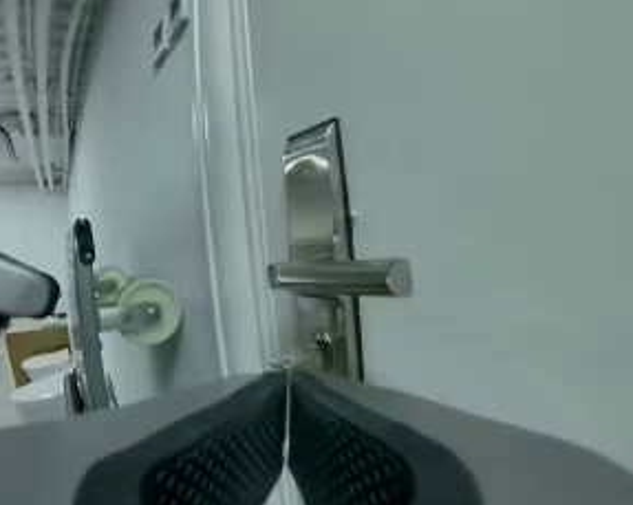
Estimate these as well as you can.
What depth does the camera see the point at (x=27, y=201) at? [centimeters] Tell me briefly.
Somewhere near 456.2 centimeters.
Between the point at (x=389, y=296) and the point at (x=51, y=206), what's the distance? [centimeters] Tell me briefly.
Approximately 660.5 centimeters.
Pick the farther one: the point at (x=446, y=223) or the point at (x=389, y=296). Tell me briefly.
The point at (x=446, y=223) is deeper.
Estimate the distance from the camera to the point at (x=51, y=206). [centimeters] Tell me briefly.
478.1 centimeters or so.
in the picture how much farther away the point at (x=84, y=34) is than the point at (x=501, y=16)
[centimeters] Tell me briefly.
The gap is 136.9 centimeters.
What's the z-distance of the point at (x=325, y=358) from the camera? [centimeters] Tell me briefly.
It's about 30.5 centimeters away.
